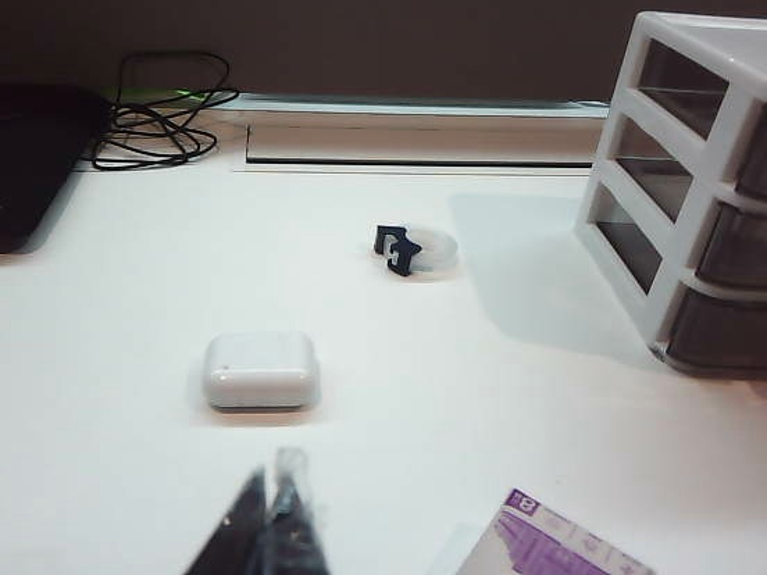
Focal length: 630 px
How far to go forward till I'm level with the small white rounded case at (x=261, y=370)?

17.2 centimetres

How far left or right of the fingertips is the small white rounded case at (x=261, y=370)?

2.7 centimetres left

